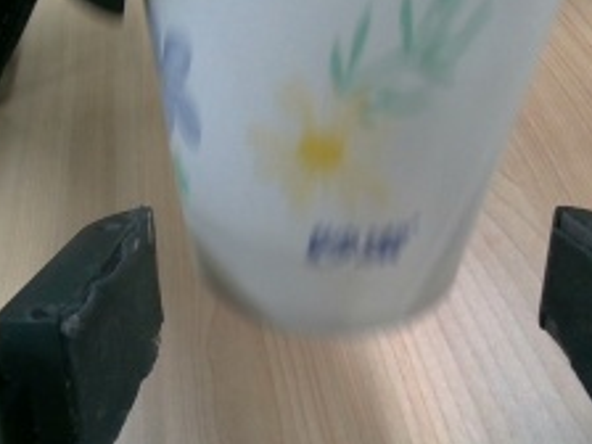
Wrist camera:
the spot at pixel (582, 59) depth from viewpoint	28.9 centimeters
distance camera to the spot at pixel (122, 204)	27.6 centimeters
the spot at pixel (366, 292) distance from viewpoint	9.7 centimeters
the spot at pixel (212, 313) camera depth	23.1 centimeters
the spot at pixel (122, 265) distance from lens	8.2 centimeters
range to the spot at pixel (231, 432)	20.0 centimeters
Euclidean the spot at pixel (366, 292)–the spot at pixel (231, 432)	12.4 centimeters
